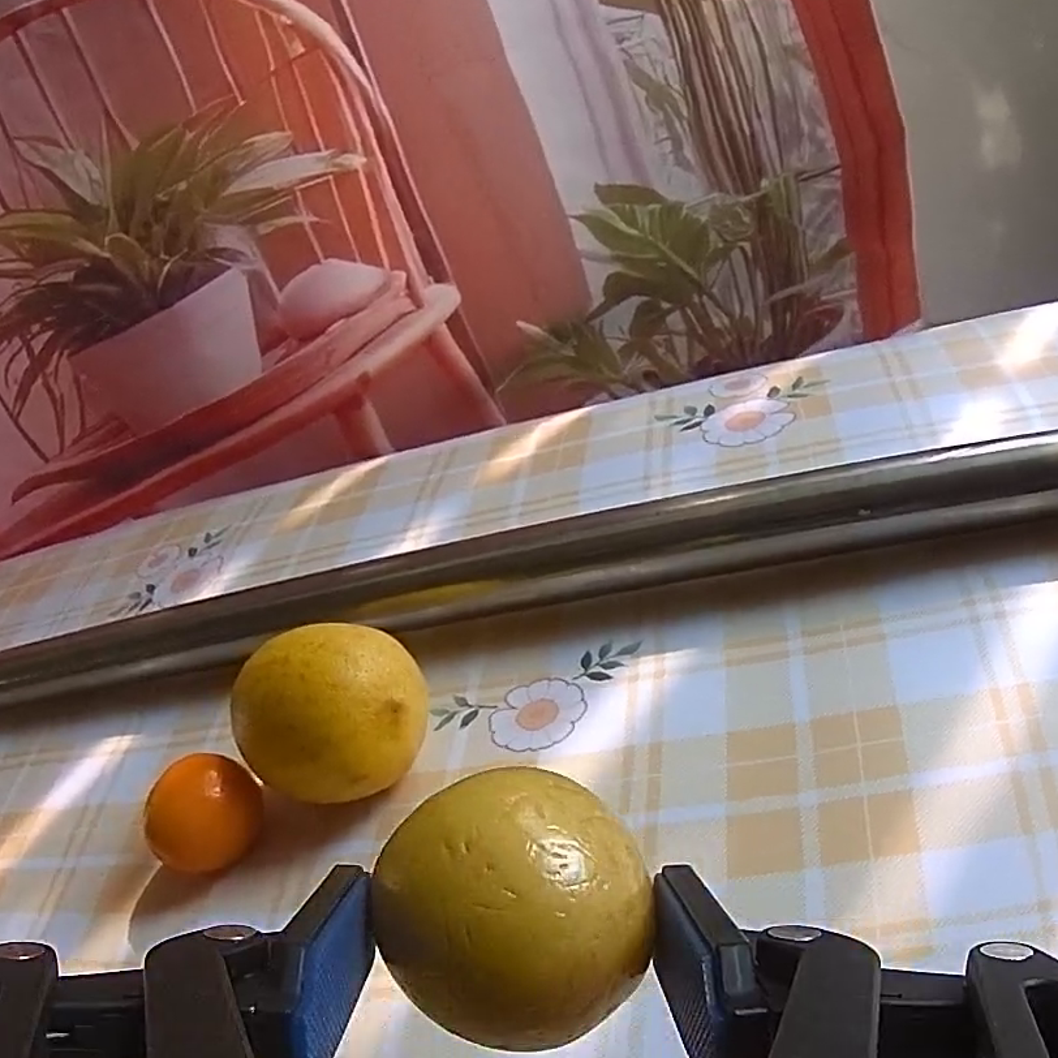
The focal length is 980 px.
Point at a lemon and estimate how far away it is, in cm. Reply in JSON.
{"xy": [331, 713], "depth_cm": 27.4}
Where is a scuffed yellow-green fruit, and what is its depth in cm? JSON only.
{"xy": [516, 925], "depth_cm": 11.7}
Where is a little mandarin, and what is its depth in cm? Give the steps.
Location: (203, 814)
Opposite edges: (160, 773), (243, 856)
Apparent size = √((243 − 160)² + (856 − 773)²) = 117 px
Physical size ≈ 3.7 cm
Depth = focal length × physical size ÷ apparent size = 980 × 3.7 ÷ 117 = 31.0 cm
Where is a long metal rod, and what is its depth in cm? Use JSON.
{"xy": [689, 521], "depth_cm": 30.6}
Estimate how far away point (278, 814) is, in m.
0.312
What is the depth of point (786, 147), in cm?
77.7
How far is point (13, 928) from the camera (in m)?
0.316
